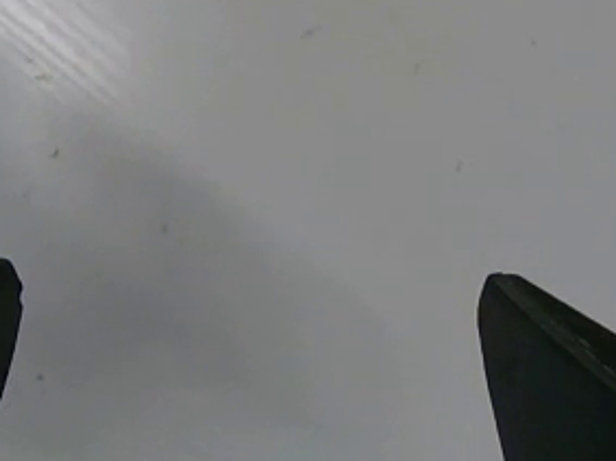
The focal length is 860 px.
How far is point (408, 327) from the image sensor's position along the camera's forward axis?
380 mm

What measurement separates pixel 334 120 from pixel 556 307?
0.774ft

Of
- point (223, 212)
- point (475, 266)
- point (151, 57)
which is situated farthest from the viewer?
point (475, 266)

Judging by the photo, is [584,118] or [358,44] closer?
[358,44]

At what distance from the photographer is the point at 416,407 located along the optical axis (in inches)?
15.34

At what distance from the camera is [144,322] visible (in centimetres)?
33.7

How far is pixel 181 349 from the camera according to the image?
345mm

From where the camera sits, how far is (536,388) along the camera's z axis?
0.119 meters

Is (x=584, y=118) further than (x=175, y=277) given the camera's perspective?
Yes

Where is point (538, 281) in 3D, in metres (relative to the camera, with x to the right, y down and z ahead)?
(0.106, 0.023, 0.401)

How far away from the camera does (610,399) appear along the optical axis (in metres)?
0.092

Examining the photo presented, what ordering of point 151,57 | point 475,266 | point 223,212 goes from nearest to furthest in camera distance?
point 151,57 < point 223,212 < point 475,266

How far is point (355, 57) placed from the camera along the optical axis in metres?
0.349

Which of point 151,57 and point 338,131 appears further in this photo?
point 338,131

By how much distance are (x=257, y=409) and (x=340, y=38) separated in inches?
6.21

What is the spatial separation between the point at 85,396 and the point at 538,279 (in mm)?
209

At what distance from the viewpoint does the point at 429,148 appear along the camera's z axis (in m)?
0.369

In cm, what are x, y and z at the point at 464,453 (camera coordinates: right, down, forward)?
(7.2, 10.3, 40.3)

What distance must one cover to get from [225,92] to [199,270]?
0.071 metres

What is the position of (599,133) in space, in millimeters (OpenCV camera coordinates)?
(135, -45, 399)

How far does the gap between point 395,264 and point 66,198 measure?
14.2 centimetres

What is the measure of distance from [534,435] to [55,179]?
0.780ft

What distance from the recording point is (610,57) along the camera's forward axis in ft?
1.289
